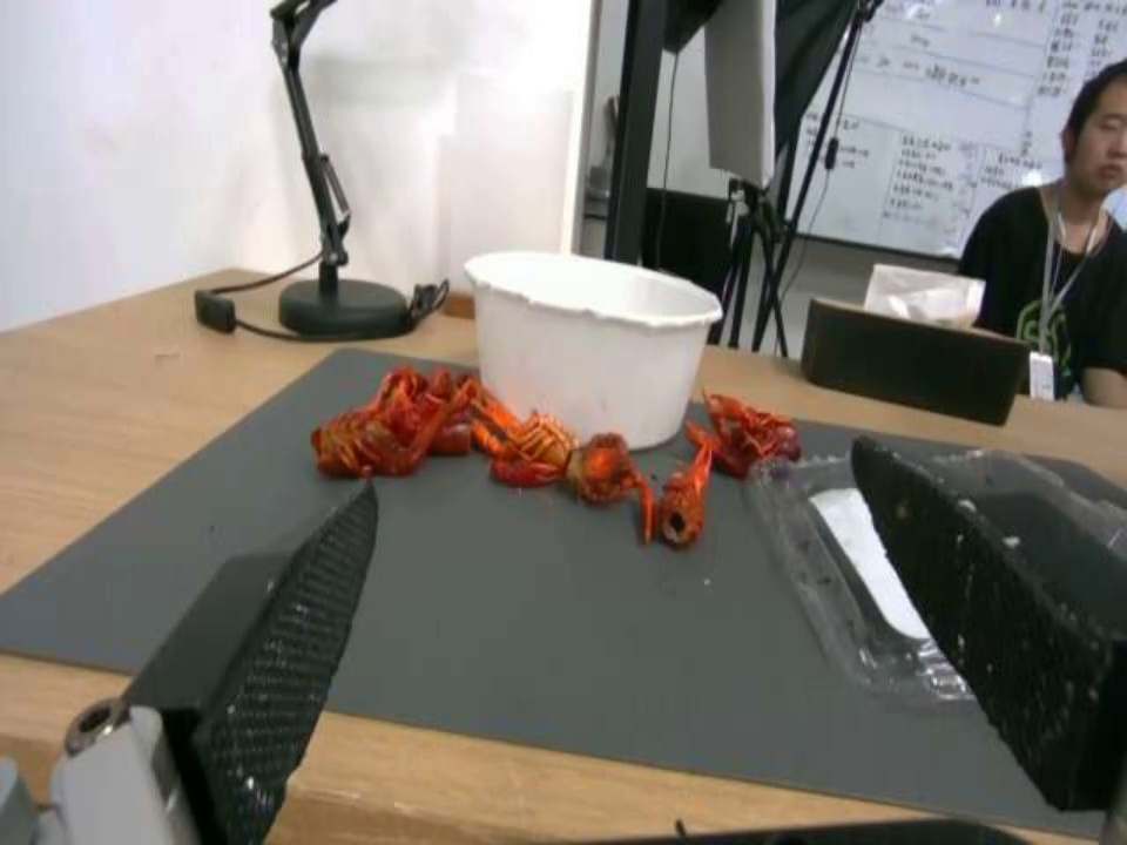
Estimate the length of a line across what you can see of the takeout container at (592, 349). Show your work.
Real size ≈ 18.2 cm
Edges: (477, 329), (696, 368)
Apparent size = sqrt((696 - 477)^2 + (368 - 329)^2) = 222 px
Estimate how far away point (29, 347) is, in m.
0.50
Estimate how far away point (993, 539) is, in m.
0.08
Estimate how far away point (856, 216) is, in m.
2.40
